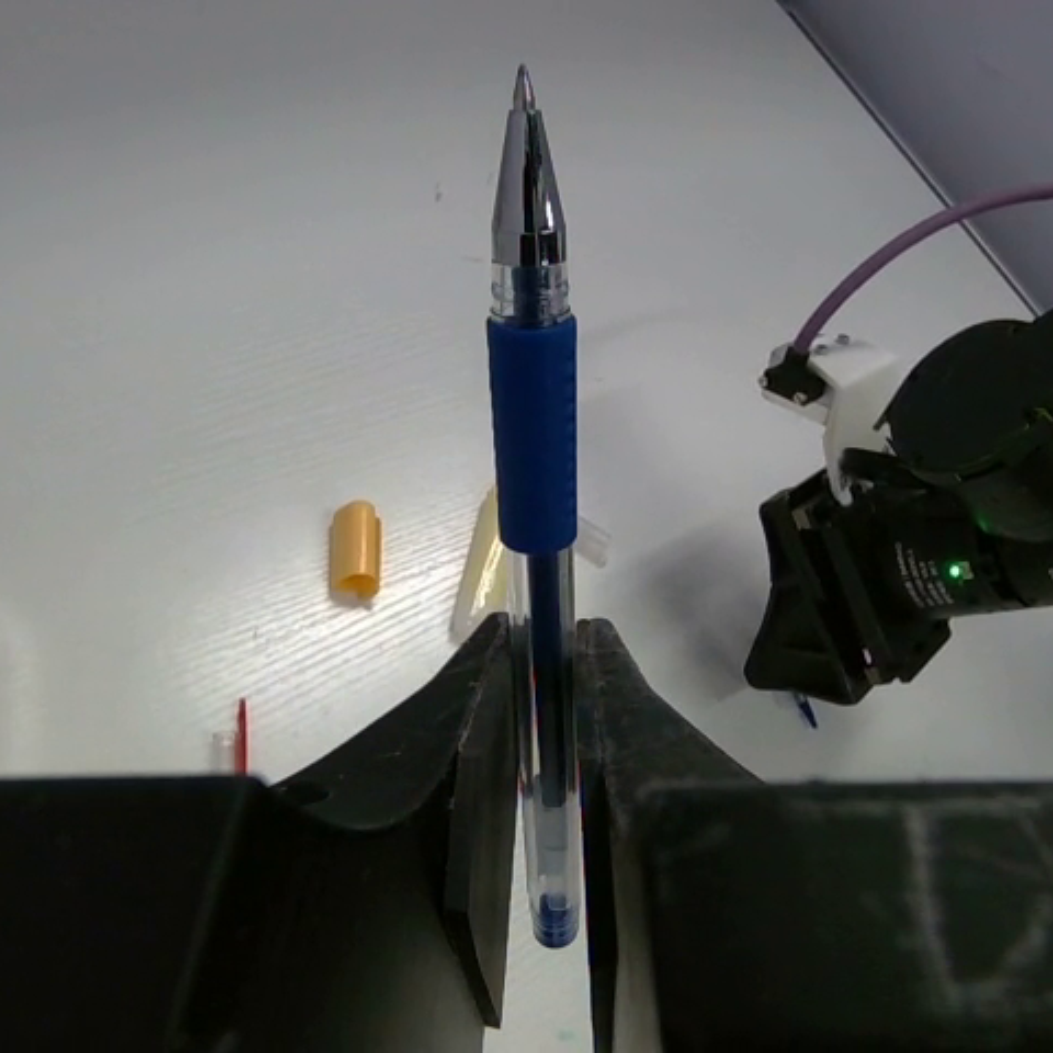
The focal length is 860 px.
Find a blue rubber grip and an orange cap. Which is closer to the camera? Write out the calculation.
Blue rubber grip: at (529, 360), depth ≈ 9.8 cm
Orange cap: at (354, 538), depth ≈ 39.6 cm
Comparison: 9.8 < 39.6
Closer: blue rubber grip
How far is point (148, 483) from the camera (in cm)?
39.0
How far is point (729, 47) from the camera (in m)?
0.74
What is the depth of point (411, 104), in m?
0.56
